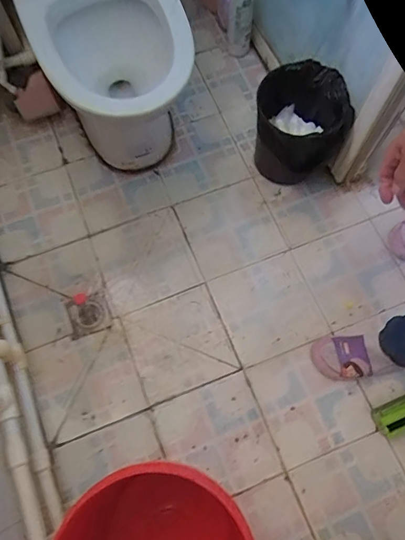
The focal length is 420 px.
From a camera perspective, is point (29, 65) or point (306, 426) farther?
point (29, 65)

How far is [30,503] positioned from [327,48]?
1183 millimetres

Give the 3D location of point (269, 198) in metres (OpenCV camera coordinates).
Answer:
(0.191, -0.202, 1.180)

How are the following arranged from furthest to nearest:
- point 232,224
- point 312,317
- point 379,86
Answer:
point 232,224 → point 312,317 → point 379,86

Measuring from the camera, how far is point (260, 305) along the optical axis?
1.07m

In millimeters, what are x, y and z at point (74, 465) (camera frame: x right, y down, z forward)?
(-288, 440, 938)

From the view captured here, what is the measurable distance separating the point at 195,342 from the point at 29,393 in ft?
1.30

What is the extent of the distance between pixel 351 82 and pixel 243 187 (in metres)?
0.38

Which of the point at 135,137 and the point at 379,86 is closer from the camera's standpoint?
the point at 379,86

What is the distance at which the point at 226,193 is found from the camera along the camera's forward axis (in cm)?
118.9

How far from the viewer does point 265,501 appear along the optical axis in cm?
90.8

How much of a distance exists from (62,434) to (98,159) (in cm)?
73.1

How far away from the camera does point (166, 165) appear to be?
1.21 m

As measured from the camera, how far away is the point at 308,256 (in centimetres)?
111.5

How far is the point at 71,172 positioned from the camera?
1202 mm

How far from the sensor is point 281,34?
1.14 meters

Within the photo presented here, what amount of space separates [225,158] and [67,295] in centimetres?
58.8

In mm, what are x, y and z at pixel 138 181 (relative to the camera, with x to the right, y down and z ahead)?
(-179, -250, 1176)

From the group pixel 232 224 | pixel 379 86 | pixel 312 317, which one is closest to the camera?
pixel 379 86

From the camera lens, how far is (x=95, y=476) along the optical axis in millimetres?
933

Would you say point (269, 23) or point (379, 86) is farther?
point (269, 23)

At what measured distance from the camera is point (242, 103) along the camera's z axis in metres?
1.28

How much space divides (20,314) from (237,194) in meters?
0.67
